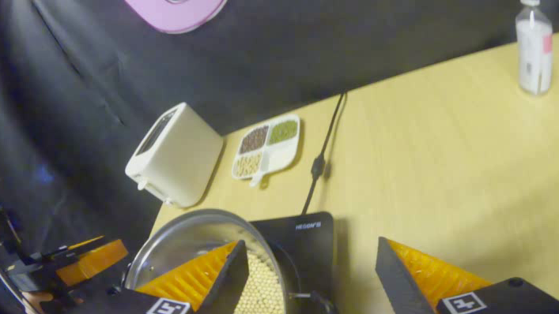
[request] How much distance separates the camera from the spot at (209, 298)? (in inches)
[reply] 4
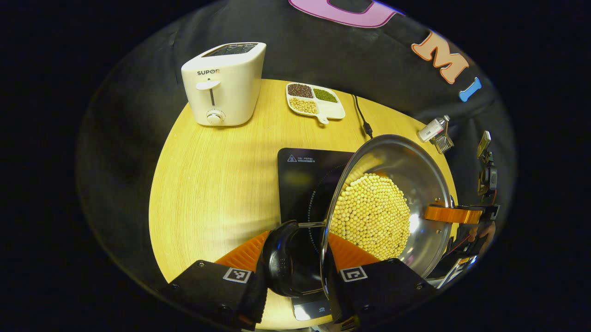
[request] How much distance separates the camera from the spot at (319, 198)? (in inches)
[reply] 8
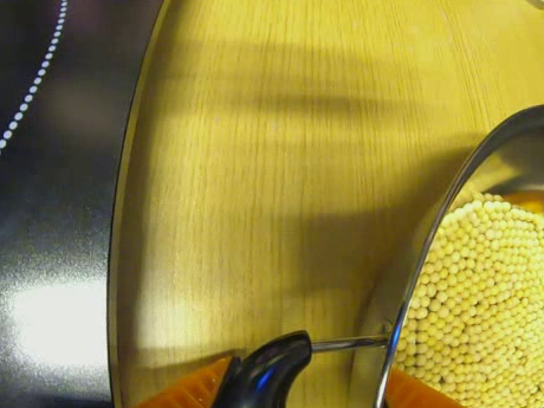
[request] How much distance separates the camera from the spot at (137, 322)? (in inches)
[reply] 6
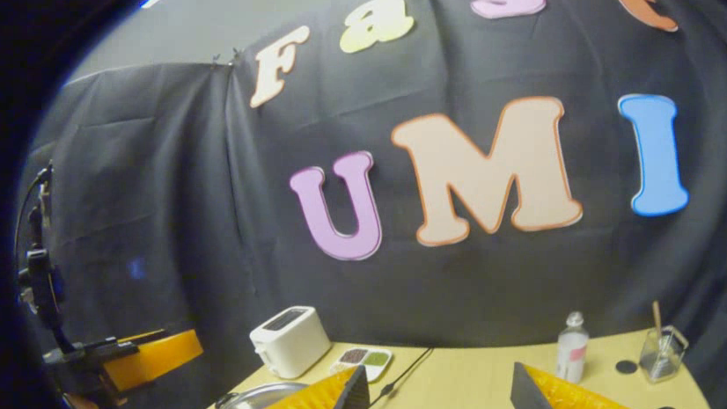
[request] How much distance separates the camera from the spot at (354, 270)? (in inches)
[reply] 30
